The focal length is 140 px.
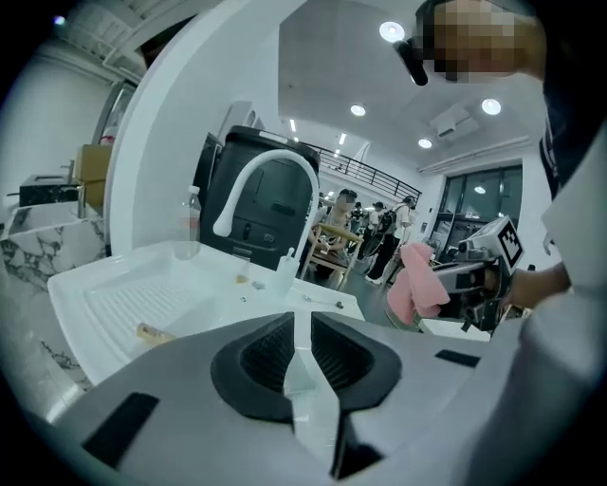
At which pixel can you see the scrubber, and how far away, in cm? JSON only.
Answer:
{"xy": [414, 285], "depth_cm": 12.1}

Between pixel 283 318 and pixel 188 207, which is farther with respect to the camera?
pixel 188 207

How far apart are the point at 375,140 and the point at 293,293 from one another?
6.620 m

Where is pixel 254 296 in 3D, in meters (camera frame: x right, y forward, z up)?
(-0.143, 0.378, -0.157)

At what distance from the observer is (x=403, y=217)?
2.045 meters

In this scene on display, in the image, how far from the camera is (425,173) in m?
5.151

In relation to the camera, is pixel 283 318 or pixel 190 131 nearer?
pixel 283 318

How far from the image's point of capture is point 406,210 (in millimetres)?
2045

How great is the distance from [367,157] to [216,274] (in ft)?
21.823

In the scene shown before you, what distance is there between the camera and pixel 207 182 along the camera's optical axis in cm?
78.1

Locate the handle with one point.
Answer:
(151, 332)

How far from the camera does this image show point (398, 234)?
215.0cm

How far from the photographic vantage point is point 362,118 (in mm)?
3880

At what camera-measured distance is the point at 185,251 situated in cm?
37.7

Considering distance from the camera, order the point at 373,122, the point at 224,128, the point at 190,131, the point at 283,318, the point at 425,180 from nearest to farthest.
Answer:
the point at 283,318, the point at 190,131, the point at 224,128, the point at 373,122, the point at 425,180

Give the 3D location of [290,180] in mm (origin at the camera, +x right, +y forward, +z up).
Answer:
(-72, 678, 303)

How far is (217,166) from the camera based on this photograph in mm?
613

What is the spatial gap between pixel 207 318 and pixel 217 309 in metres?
0.038

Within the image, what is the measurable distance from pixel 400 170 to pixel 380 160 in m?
1.056
